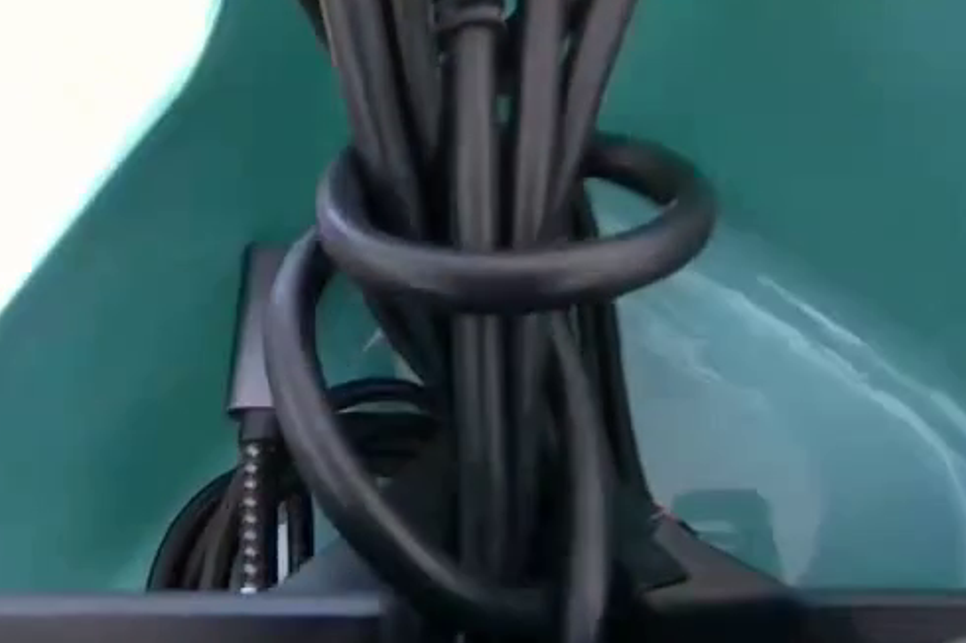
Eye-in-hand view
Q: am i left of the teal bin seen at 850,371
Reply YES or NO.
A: YES
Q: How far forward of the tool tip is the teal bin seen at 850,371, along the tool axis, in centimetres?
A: I'd say 3.0cm.
